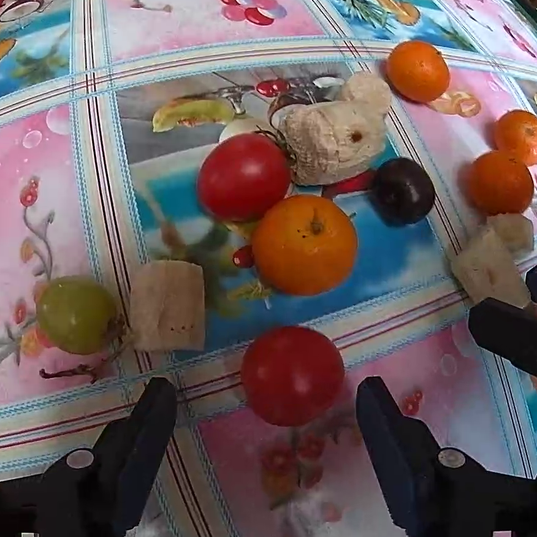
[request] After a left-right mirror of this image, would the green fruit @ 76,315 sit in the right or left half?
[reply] Right
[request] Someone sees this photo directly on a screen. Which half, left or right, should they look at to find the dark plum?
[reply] Right
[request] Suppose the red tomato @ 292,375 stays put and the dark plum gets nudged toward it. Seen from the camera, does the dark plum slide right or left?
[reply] Left
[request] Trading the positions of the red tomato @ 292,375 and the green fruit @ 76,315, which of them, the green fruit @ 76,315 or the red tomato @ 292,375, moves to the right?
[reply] The green fruit
